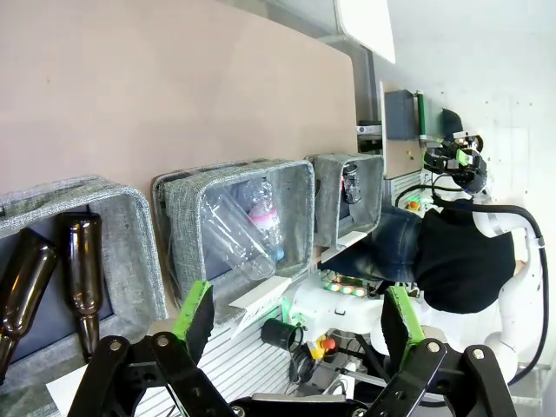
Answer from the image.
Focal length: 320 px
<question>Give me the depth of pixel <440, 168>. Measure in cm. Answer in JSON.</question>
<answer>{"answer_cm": 67.8}</answer>
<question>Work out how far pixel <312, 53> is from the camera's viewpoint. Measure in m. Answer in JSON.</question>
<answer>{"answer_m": 0.748}</answer>
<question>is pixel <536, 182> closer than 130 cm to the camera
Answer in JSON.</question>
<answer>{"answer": false}</answer>
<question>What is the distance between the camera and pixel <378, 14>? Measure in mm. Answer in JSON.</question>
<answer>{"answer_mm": 1158}</answer>
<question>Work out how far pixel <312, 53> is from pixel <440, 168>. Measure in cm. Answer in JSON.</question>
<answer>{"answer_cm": 43.7}</answer>
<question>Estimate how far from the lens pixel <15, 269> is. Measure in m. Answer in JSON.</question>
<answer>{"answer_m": 0.255}</answer>
